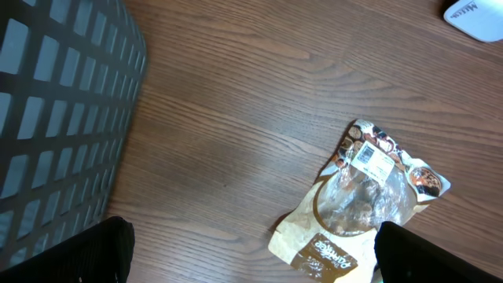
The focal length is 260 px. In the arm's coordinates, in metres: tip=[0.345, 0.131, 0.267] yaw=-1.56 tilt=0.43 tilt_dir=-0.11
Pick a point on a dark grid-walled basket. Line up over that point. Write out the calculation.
Dark grid-walled basket: pixel (74, 51)
Spot straight below the gripper: (240, 159)
Offset right in the image ≈ -0.121 m
Offset up in the image ≈ 0.094 m
Image right, in the arm's axes = (cos(yaw), sin(yaw)) = (cos(-1.56), sin(-1.56)) = (0.011, -1.000)
Image up, in the arm's axes = (-sin(yaw), cos(yaw)) = (1.000, 0.011)
Move = offset right × image right + offset up × image up = -0.121 × (0.011, -1.000) + 0.094 × (1.000, 0.011) = (0.093, 0.122) m
Goal = tip + move = (0.345, 0.131) + (0.093, 0.122) = (0.438, 0.253) m
Length of the move = √(0.093² + 0.122²) = 0.153 m
Lined up before moving (within 0.02 m)? 0.153 ≥ 0.02, so no
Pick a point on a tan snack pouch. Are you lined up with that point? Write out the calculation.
Tan snack pouch: pixel (376, 185)
Spot straight below the gripper: (240, 159)
Offset right in the image ≈ 0.183 m
Offset up in the image ≈ -0.031 m
Image right, in the arm's axes = (cos(yaw), sin(yaw)) = (cos(-1.56), sin(-1.56)) = (0.011, -1.000)
Image up, in the arm's axes = (-sin(yaw), cos(yaw)) = (1.000, 0.011)
Move = offset right × image right + offset up × image up = 0.183 × (0.011, -1.000) + (-0.031) × (1.000, 0.011) = (-0.029, -0.183) m
Goal = tip + move = (0.345, 0.131) + (-0.029, -0.183) = (0.316, -0.052) m
Length of the move = √((-0.029)² + (-0.183)²) = 0.185 m
Lined up (within 0.02 m)? 0.185 ≥ 0.02, so no
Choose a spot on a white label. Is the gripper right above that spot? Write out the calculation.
White label: pixel (372, 162)
Spot straight below the gripper: (240, 159)
Offset right in the image ≈ 0.180 m
Offset up in the image ≈ 0.001 m
Image right, in the arm's axes = (cos(yaw), sin(yaw)) = (cos(-1.56), sin(-1.56)) = (0.011, -1.000)
Image up, in the arm's axes = (-sin(yaw), cos(yaw)) = (1.000, 0.011)
Move = offset right × image right + offset up × image up = 0.180 × (0.011, -1.000) + 0.001 × (1.000, 0.011) = (0.003, -0.180) m
Goal = tip + move = (0.345, 0.131) + (0.003, -0.180) = (0.348, -0.049) m
Length of the move = √(0.003² + (-0.180)²) = 0.180 m
Lined up (within 0.02 m)? 0.180 ≥ 0.02, so no
